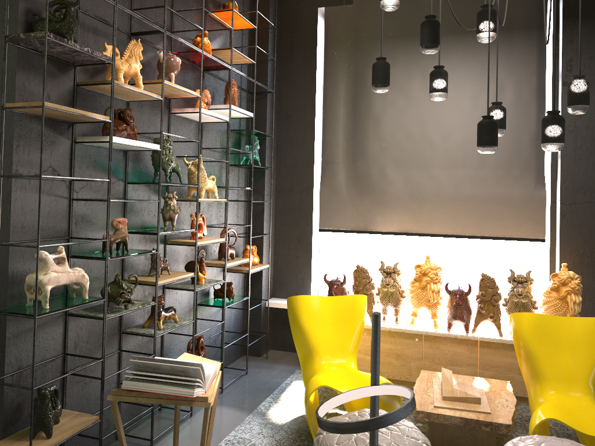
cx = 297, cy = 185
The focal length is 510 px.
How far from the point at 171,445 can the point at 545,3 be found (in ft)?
16.0

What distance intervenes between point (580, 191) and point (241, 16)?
10.9ft

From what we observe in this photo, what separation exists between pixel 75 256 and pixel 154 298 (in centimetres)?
71

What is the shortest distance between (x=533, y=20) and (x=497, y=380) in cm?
325

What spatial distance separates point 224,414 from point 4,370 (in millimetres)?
1774

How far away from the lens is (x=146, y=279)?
3476mm

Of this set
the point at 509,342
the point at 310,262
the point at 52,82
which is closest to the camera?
the point at 52,82

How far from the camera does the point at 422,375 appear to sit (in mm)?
3962

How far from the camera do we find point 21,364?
2.70 m

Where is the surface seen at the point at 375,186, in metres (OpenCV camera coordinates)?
(0.79, 0.01, 5.22)

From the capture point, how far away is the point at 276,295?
18.3 feet

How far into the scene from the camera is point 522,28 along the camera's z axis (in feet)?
16.0

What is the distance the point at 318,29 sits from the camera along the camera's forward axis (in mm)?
5528

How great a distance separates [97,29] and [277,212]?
2.91 meters

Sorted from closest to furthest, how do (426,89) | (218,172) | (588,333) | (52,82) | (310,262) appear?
1. (52,82)
2. (588,333)
3. (218,172)
4. (426,89)
5. (310,262)

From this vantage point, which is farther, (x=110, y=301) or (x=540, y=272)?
(x=540, y=272)

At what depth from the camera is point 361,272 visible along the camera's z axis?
4.62 m

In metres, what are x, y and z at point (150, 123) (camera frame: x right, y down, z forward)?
(-1.07, -0.45, 3.73)

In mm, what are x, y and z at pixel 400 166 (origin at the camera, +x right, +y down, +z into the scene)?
(1039, -196, 5178)

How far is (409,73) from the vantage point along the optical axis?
17.0ft

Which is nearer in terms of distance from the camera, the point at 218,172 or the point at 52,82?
the point at 52,82

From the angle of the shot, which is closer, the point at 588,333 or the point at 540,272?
the point at 588,333

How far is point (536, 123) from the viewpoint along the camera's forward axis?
480 cm
